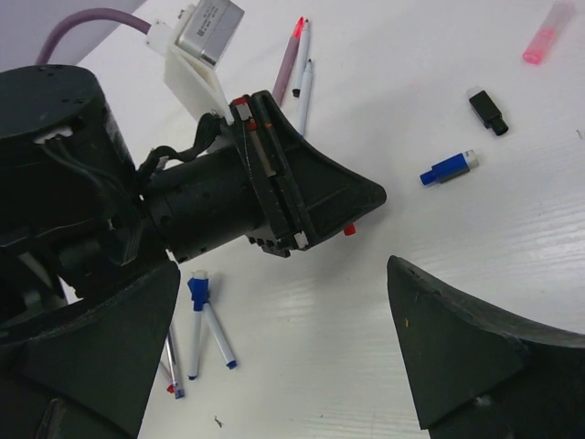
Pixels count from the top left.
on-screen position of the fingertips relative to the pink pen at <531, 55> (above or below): below
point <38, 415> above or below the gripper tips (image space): below
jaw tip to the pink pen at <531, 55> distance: 9.5 inches
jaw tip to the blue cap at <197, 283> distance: 9.3 inches
